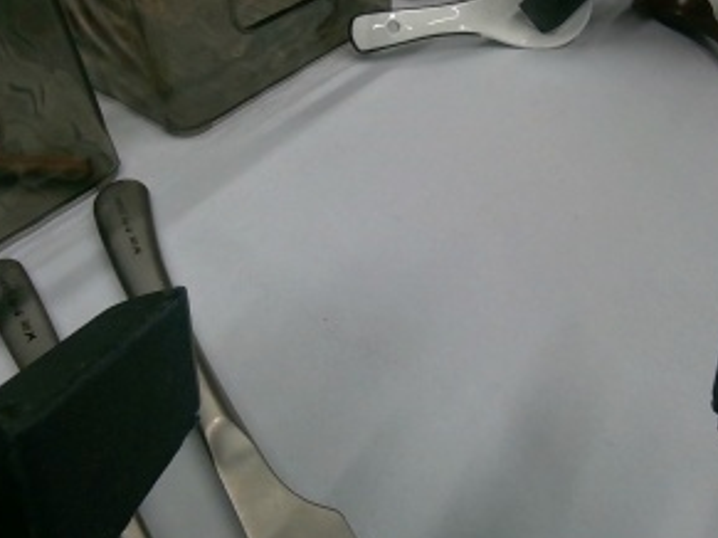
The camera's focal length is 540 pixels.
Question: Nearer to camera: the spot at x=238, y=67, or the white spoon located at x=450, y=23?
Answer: spot at x=238, y=67

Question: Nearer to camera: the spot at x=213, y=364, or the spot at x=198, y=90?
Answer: spot at x=213, y=364

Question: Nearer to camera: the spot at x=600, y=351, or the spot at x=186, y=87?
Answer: spot at x=600, y=351

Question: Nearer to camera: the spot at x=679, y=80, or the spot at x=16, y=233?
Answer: spot at x=16, y=233

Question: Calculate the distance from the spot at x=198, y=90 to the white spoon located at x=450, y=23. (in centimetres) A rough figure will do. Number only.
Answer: 14

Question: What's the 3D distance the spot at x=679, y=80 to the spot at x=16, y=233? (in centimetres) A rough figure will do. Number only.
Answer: 31

